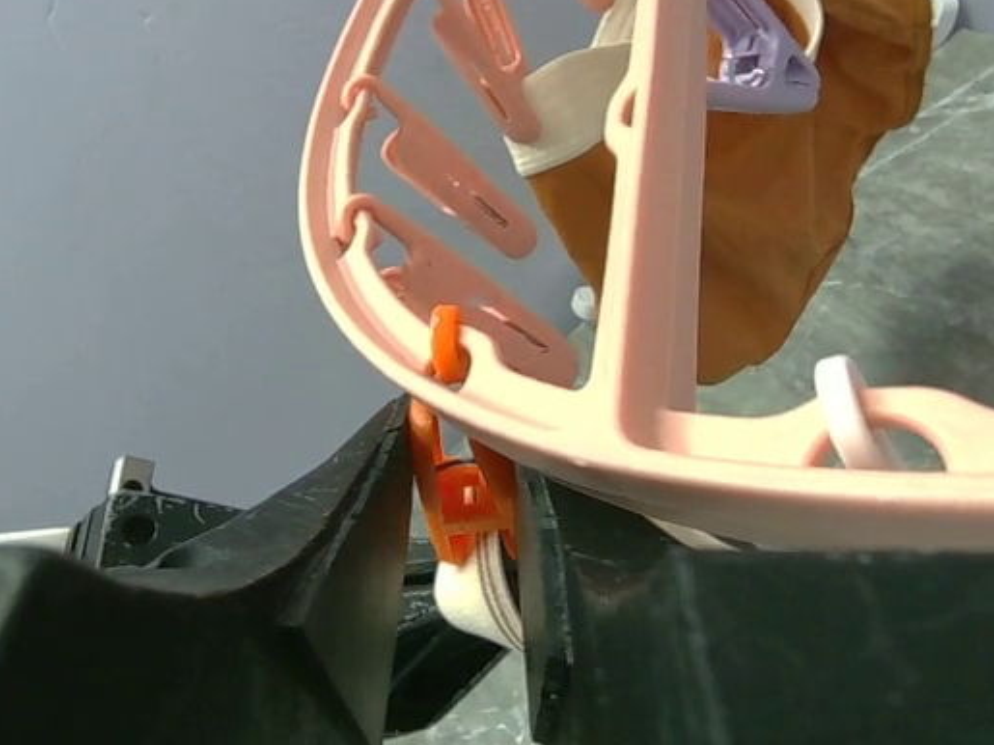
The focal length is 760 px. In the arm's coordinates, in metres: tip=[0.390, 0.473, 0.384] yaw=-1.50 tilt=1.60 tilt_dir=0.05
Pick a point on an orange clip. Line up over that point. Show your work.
Orange clip: at (468, 496)
Going straight down, the gripper lands at: (462, 418)
Gap right in the picture ~ -0.003 m
Gap up in the picture ~ -0.014 m
Picture right, in the arm's axes = (cos(yaw), sin(yaw)) = (cos(-1.50), sin(-1.50)) = (0.071, -0.997)
Picture up, in the arm's axes = (-sin(yaw), cos(yaw)) = (0.997, 0.071)
Move = gap right * picture right + gap up * picture up = -0.003 * (0.071, -0.997) + (-0.014) * (0.997, 0.071) = (-0.014, 0.002) m
New position = tip + move = (0.390, 0.473) + (-0.014, 0.002) = (0.376, 0.475) m
Length of the move = sqrt((-0.014)**2 + 0.002**2) = 0.014 m
Lined up before moving (within 0.02 m)? 0.014 < 0.02, so yes
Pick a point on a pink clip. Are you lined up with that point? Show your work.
Pink clip: at (417, 149)
Going straight down, the gripper lands at: (462, 418)
Gap right in the picture ~ -0.015 m
Gap up in the picture ~ 0.095 m
Picture right, in the arm's axes = (cos(yaw), sin(yaw)) = (cos(-1.50), sin(-1.50)) = (0.071, -0.997)
Picture up, in the arm's axes = (-sin(yaw), cos(yaw)) = (0.997, 0.071)
Move = gap right * picture right + gap up * picture up = -0.015 * (0.071, -0.997) + 0.095 * (0.997, 0.071) = (0.094, 0.022) m
New position = tip + move = (0.390, 0.473) + (0.094, 0.022) = (0.484, 0.495) m
Length of the move = sqrt(0.094**2 + 0.022**2) = 0.097 m
Lined up (within 0.02 m)? 0.097 >= 0.02, so no
